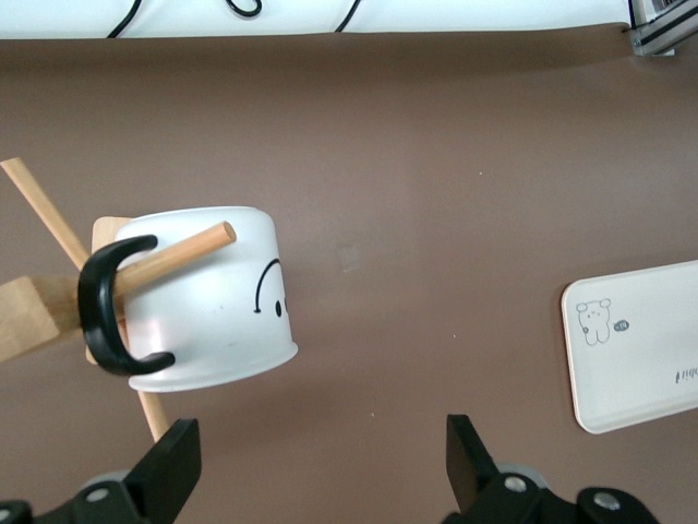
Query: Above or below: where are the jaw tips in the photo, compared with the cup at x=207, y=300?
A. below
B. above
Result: A.
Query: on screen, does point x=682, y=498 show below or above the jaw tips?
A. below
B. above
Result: A.
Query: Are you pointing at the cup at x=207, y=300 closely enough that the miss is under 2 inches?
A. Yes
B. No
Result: B.
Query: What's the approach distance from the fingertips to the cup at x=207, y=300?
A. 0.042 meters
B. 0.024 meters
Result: A.
